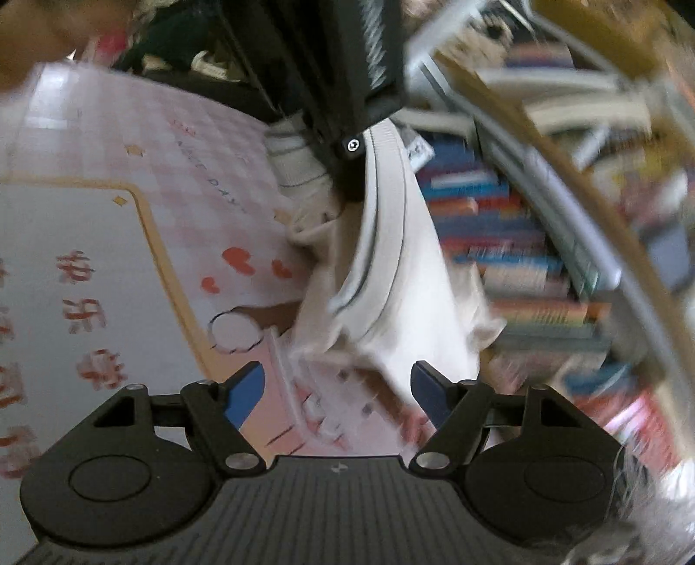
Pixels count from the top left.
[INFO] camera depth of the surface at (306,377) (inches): 9
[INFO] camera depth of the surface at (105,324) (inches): 6
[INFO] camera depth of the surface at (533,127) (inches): 14
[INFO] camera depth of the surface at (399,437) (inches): 10
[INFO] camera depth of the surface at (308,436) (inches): 8
